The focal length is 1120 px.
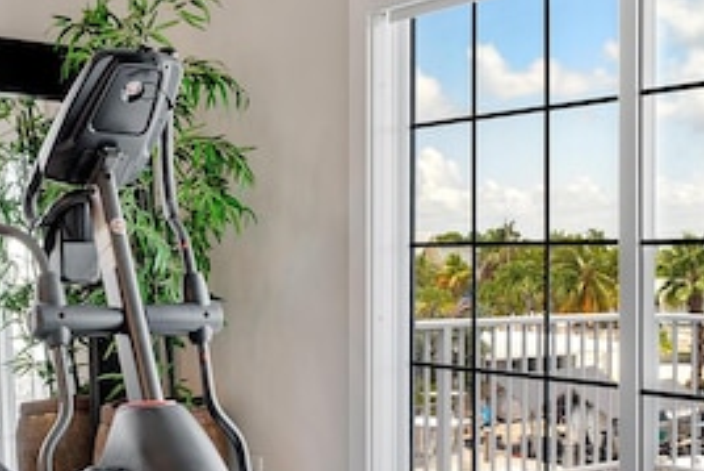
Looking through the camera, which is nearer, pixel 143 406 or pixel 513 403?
pixel 143 406

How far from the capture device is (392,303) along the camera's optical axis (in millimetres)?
3807

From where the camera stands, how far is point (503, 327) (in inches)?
138

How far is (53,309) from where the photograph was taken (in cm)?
252

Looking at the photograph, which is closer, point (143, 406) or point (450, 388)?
point (143, 406)

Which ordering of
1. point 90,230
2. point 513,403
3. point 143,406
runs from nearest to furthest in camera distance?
point 143,406, point 90,230, point 513,403

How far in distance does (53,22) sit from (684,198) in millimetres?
2556

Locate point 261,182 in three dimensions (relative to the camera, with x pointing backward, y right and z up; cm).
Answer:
(-427, -35, 20)

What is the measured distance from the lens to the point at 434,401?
148 inches

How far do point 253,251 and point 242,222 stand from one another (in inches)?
4.7

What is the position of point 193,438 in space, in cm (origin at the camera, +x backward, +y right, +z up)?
(-240, -34, -44)

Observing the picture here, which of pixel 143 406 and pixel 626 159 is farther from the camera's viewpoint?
pixel 626 159

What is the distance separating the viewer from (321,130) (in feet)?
13.1

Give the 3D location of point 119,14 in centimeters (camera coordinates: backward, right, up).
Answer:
(-476, -99, 93)

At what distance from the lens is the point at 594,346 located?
3318mm

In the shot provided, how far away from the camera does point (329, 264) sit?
3.96 m

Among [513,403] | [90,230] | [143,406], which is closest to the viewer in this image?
[143,406]

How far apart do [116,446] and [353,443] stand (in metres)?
1.43

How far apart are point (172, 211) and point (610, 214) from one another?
4.13 ft

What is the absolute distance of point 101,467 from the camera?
2.51m

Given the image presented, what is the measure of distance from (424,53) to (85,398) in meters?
1.82

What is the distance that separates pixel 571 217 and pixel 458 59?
27.3 inches

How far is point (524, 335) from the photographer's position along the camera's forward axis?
3.45 m
